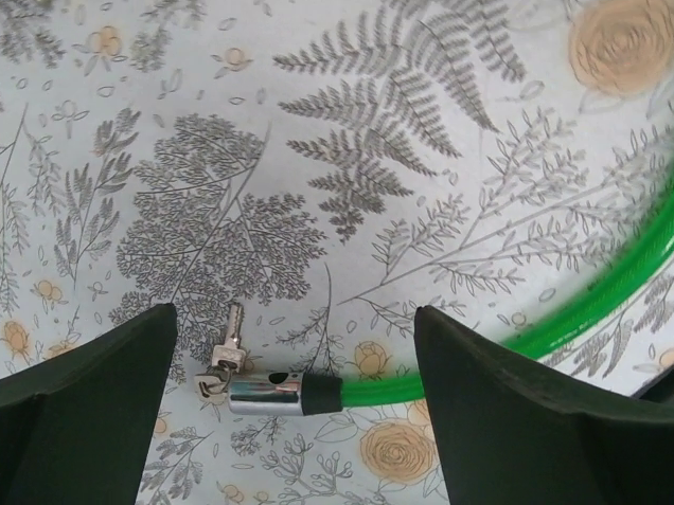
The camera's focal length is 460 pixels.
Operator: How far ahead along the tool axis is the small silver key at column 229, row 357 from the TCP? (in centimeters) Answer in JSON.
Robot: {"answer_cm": 3.5}
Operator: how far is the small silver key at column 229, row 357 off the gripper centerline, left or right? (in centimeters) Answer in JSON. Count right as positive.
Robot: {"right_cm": -3.7}
